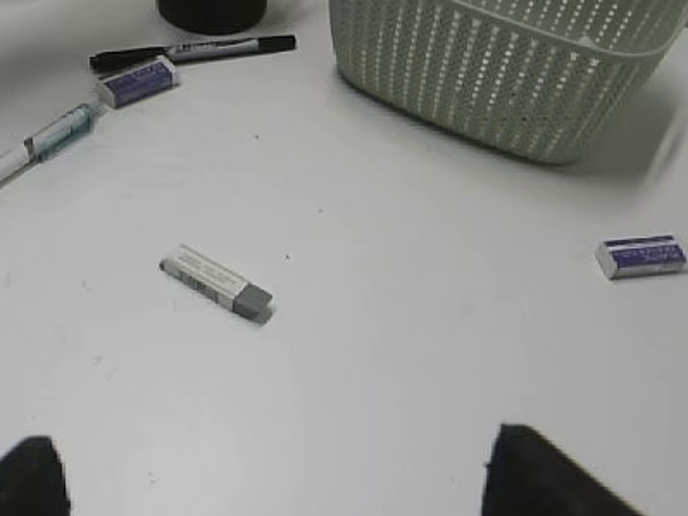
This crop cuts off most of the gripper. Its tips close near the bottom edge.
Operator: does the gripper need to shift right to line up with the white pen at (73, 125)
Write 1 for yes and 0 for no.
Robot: 0
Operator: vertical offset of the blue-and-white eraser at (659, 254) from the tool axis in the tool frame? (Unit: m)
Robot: Down by 0.084 m.
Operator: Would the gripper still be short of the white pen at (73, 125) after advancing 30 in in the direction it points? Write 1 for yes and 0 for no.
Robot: 0
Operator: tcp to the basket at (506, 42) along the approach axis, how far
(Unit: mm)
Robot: About 369 mm.
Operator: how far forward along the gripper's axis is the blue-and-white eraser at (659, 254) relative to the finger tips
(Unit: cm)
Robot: About 32.8 cm.
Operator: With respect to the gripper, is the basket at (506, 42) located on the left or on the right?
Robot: Right.
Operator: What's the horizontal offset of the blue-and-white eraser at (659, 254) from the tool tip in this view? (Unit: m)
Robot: Right by 0.210 m.
